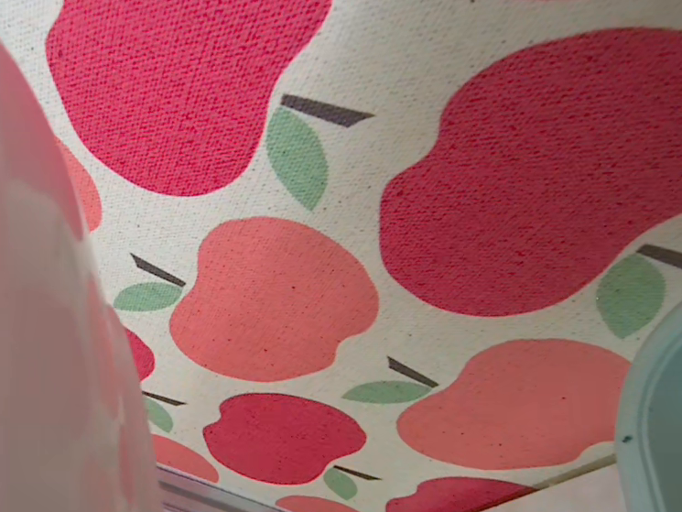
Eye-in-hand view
Q: Estimate the camera's range to the spot at column 374, row 492.
A) 1.15 metres
B) 0.65 metres
A: B
Q: what's the real distance the spot at column 459, row 365 to the spot at column 485, row 115
A) 0.41 metres
B) 0.20 metres
A: B
Q: The spot at column 551, row 314 is it farther from camera than the spot at column 485, row 115?
A) Yes
B) No
A: A
Q: Is the spot at column 461, row 319 further back in the scene than the spot at column 574, row 166?
A) No
B) Yes
A: B
Q: Is the distance from the camera to the spot at column 255, row 241 smaller than the distance from the camera to the spot at column 459, row 365?
A) Yes
B) No
A: A
